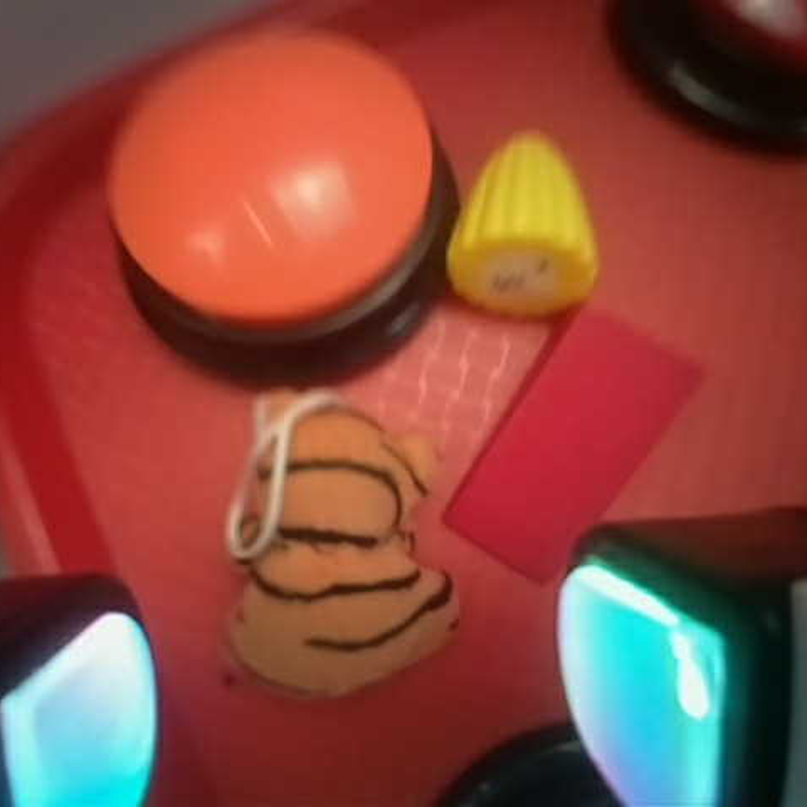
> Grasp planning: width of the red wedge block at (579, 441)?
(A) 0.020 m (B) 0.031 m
B
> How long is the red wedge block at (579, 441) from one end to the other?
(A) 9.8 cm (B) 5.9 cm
B
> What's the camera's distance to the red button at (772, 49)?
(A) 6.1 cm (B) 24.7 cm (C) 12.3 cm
C
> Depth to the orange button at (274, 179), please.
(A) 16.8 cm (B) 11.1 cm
B
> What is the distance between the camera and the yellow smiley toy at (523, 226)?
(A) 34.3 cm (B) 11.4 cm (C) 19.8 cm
B
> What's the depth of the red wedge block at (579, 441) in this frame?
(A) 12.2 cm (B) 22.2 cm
A
